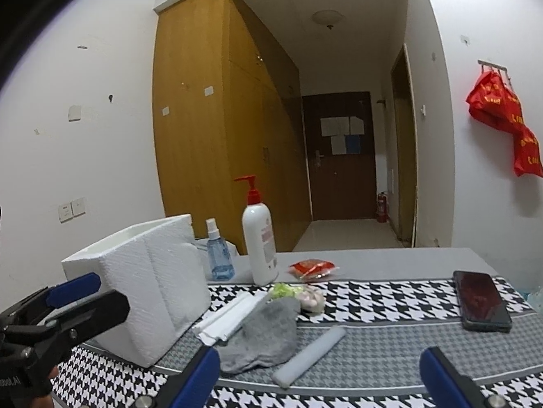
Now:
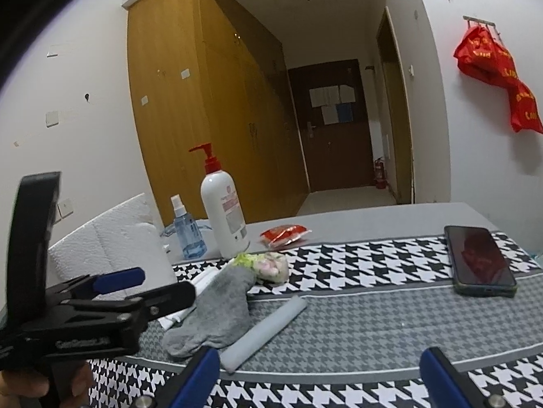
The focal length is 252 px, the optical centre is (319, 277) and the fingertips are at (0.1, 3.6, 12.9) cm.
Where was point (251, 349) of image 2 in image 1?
[302, 369]
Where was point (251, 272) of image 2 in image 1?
[298, 303]
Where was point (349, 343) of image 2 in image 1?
[384, 365]
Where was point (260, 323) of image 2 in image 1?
[307, 347]
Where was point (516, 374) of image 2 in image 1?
[510, 389]
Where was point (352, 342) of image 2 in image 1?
[386, 365]
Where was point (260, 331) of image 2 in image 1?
[309, 354]
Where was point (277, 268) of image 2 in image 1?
[316, 300]
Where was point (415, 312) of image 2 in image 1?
[433, 343]
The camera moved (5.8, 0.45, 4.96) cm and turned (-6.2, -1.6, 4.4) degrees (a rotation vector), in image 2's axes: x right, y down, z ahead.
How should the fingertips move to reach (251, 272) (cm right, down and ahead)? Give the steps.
Same point in image 1: (298, 303)
Lens distortion: small
With the camera's turn undone = (298, 303) rotated by (6.2, 1.6, -4.4) degrees = (306, 277)
Disparity in x = 306 − 251 = 55 px
Pixels from centre = 306 − 319 = -13 px
Depth = (focal length × move right − pixels from centre × move ahead) / disparity = (252 × 5.8 − (-13) × 4.96) / 55 = (1461.6 − (-64.48)) / 55 = 1526.08 / 55 = 27.7 cm
Right of the camera ≈ -7.6 cm
Down from the camera ≈ -0.5 cm
From the fingertips = (right, down, depth) − fingertips = (-7.6, -0.5, 27.7) − (0.1, 3.6, 12.9) = (-7.7, -4.1, 14.8) cm
If I closed now, would that point be between the fingertips? no
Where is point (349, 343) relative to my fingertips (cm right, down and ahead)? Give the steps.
Same point in image 1: (384, 365)
Lens distortion: too large to triangulate
Estimated depth ≈ 21.4 cm
Right of the camera ≈ 2.6 cm
Down from the camera ≈ 5.8 cm
From the fingertips = (right, down, depth) − fingertips = (2.6, 5.8, 21.4) − (0.1, 3.6, 12.9) = (2.5, 2.2, 8.5) cm
If I closed now, would that point be between the fingertips? no
